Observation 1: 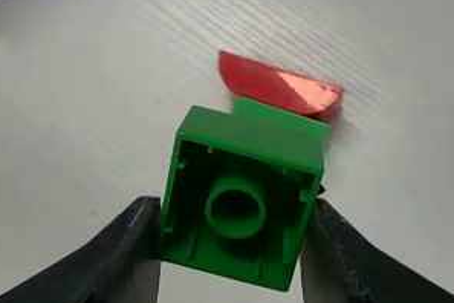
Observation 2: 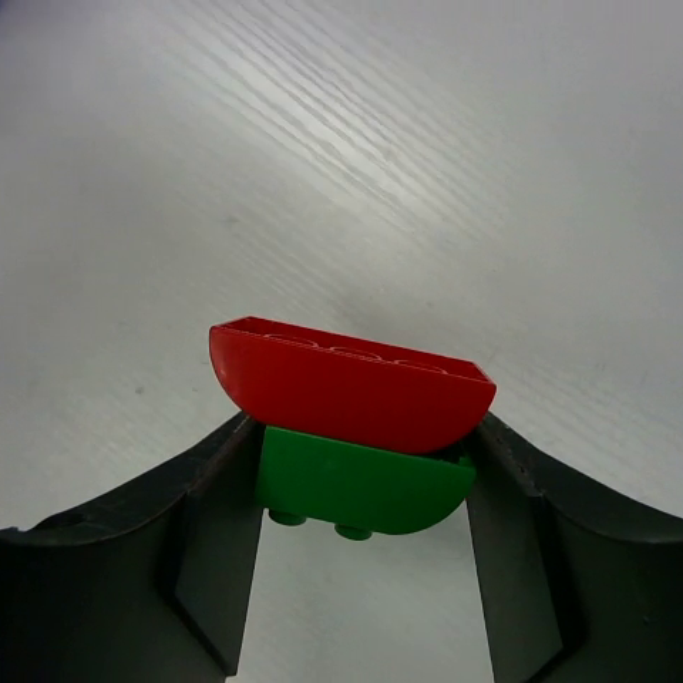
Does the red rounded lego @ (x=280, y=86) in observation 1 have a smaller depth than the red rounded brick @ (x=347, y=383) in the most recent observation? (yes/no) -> no
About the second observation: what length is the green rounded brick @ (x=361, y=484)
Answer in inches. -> 1.7
